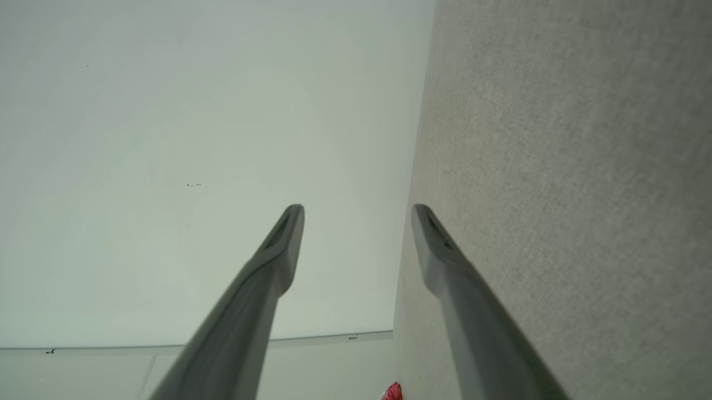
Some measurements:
How far is the spot at pixel x=318, y=366 to the spot at pixel x=63, y=236? (Unit: centimeters) Just the number.
=> 94.0
depth of the spot at pixel x=115, y=167
(Unit: centimeters) Just the number.
=> 62.3
Judging from the image, how far is the spot at pixel x=337, y=151 from the spot at pixel x=170, y=258? (Unit: centimeters) Just the number.
=> 59.1
Tell me which of the spot at pixel x=63, y=236 and the spot at pixel x=332, y=363 is more distant from the lens.
=> spot at pixel x=332, y=363
Guess how far the spot at pixel x=318, y=366 is from the lens. (Unit: centimeters) Just the number.
=> 106.0
Let me know whether the spot at pixel x=314, y=261 is farther from the camera than 200 centimetres.
=> No
